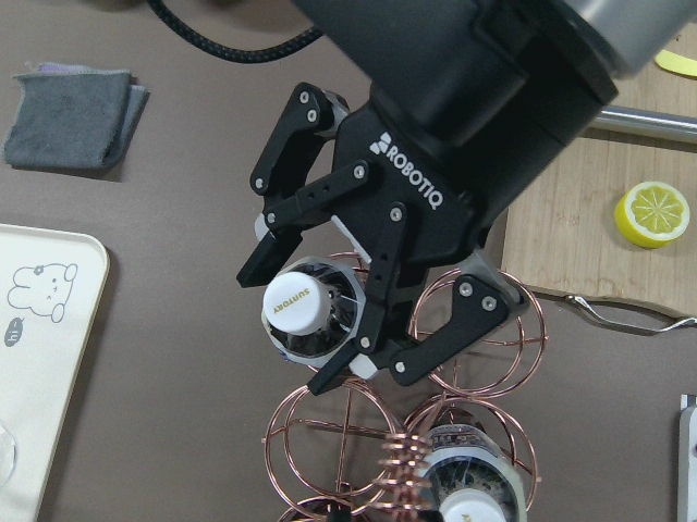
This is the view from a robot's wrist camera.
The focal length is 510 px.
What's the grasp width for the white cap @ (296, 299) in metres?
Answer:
Probably around 0.034 meters.
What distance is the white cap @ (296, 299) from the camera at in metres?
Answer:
It's roughly 0.250 meters from the lens.
